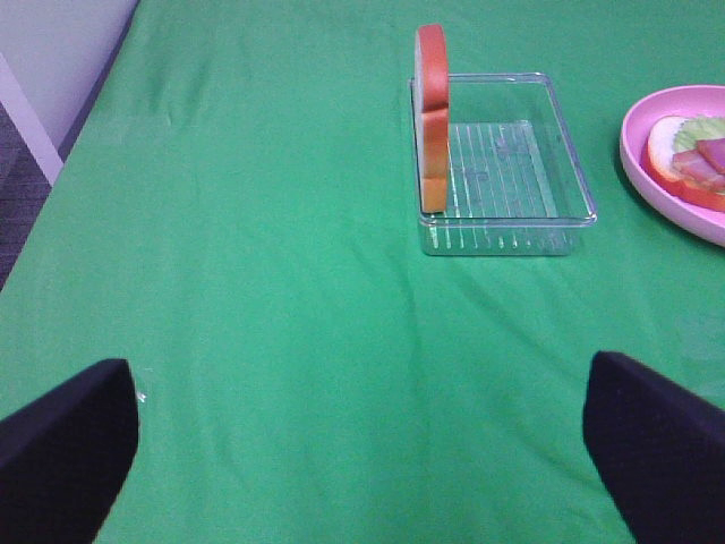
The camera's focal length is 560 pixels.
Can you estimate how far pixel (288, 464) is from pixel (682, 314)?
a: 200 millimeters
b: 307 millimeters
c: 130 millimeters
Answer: b
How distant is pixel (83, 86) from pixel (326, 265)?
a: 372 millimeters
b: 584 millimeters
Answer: a
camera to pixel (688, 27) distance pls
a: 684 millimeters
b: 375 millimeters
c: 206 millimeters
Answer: a
